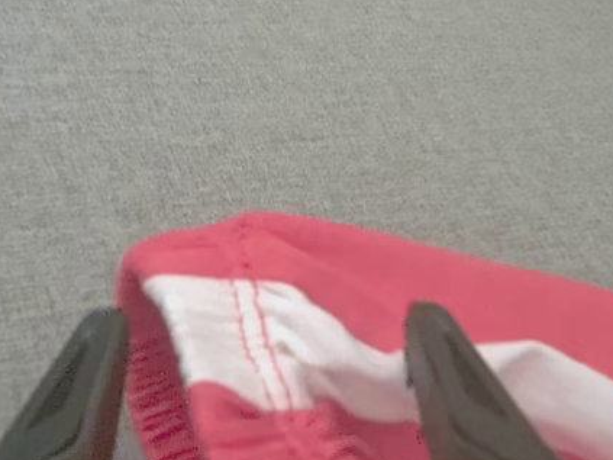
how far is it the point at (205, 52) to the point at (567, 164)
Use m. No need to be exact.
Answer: That's roughly 0.13 m.
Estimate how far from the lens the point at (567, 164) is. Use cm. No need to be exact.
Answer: The camera is 25 cm from the point at (567, 164).
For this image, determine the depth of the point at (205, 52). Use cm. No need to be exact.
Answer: Estimated at 21 cm.
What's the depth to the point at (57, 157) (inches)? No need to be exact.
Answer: The depth is 7 in.
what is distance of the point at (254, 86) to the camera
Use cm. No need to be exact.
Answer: Roughly 21 cm from the viewpoint.
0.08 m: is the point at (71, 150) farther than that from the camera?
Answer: yes
